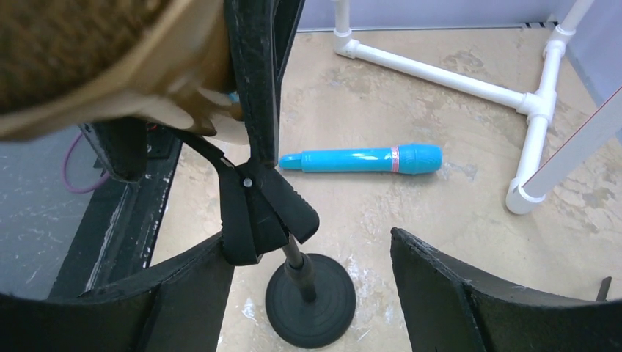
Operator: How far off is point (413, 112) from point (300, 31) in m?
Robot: 0.310 m
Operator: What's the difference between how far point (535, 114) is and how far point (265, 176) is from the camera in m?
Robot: 0.371 m
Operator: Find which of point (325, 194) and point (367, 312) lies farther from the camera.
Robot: Point (325, 194)
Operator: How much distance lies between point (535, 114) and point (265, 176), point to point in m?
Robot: 0.530 m
